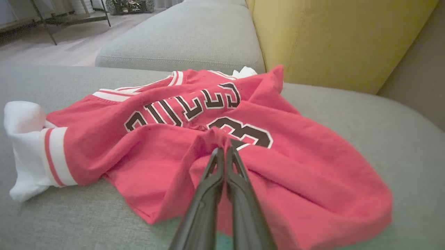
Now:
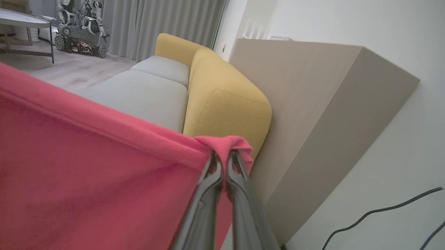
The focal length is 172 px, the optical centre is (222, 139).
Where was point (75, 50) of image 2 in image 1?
[126, 10]
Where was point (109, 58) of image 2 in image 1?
[157, 11]
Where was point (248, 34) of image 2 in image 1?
out of view
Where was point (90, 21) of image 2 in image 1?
out of view
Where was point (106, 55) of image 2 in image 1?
[154, 10]
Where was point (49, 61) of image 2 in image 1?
[107, 26]
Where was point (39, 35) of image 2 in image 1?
[93, 6]
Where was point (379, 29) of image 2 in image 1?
out of view
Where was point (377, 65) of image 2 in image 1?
out of view
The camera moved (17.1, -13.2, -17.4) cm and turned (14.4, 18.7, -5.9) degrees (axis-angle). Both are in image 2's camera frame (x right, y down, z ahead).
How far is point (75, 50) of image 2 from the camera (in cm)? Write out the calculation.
Match in image 1: (126, 10)
Lens distortion: too large to triangulate
Depth by eye ≈ 254.2 cm
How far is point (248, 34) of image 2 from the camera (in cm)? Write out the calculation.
Match in image 1: out of view, so can't triangulate
Depth by eye ≈ 164.6 cm
